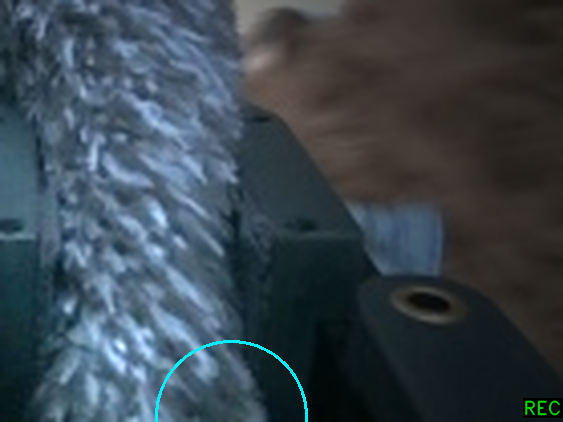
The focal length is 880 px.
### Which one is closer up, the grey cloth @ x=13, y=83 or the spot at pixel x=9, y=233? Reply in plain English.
The spot at pixel x=9, y=233 is in front.

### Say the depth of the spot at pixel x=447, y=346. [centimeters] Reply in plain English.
Roughly 7.6 cm from the viewpoint.

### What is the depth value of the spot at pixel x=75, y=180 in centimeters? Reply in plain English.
Approximately 9.1 cm.

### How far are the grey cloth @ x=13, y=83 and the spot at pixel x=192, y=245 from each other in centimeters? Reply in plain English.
That's roughly 3.3 cm.

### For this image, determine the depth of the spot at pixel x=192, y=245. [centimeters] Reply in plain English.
The spot at pixel x=192, y=245 sits about 9.0 cm away.

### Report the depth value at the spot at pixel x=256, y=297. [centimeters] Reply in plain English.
Roughly 8.8 cm from the viewpoint.

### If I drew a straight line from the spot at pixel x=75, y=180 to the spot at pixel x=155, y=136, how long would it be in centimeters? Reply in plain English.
About 1.0 cm, straight-line.

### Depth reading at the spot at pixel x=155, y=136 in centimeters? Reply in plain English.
Looks like 9.3 cm.

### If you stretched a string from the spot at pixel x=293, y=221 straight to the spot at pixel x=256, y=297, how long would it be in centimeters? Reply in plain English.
Best guess: 0.8 cm.

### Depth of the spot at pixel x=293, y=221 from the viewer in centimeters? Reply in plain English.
8.8 cm, roughly.

